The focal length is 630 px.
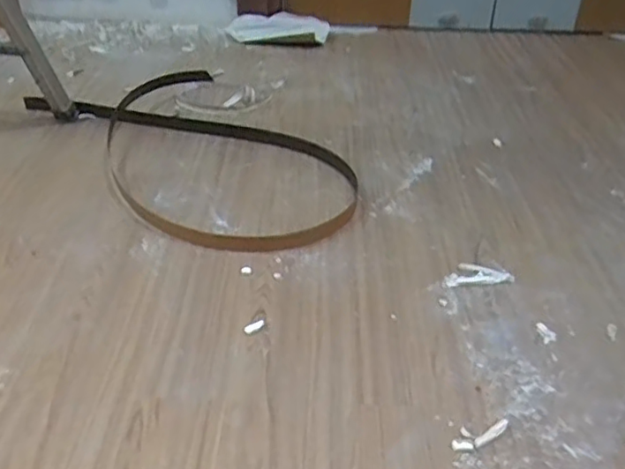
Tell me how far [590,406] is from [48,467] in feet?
2.428

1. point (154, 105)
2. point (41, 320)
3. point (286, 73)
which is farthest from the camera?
point (286, 73)

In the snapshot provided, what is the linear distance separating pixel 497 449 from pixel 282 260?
0.494 metres

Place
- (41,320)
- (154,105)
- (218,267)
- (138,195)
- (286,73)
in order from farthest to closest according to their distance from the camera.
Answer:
(286,73) > (154,105) > (138,195) > (218,267) > (41,320)

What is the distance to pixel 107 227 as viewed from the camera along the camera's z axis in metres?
1.232

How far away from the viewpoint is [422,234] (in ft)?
4.052

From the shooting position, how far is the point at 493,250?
1181mm

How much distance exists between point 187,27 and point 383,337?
1439 mm

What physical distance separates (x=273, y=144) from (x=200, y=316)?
584 mm

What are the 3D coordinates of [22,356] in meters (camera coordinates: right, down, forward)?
(-0.436, 0.184, 0.949)

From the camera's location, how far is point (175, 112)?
1.584 m

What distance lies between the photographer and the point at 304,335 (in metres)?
1.012

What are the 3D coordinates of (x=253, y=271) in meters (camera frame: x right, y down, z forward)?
(-0.104, 0.066, 1.118)

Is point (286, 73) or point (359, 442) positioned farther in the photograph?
point (286, 73)

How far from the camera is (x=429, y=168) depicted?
1424 millimetres

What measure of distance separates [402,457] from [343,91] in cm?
113.1

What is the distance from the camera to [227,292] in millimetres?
1081

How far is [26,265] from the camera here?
3.712ft

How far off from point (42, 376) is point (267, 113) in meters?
0.909

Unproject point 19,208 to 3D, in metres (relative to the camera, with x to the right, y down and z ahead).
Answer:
(-0.602, -0.054, 1.298)

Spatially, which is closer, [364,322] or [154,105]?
[364,322]

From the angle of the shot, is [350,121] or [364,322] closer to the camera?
[364,322]

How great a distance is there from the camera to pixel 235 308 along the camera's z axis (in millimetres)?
1046
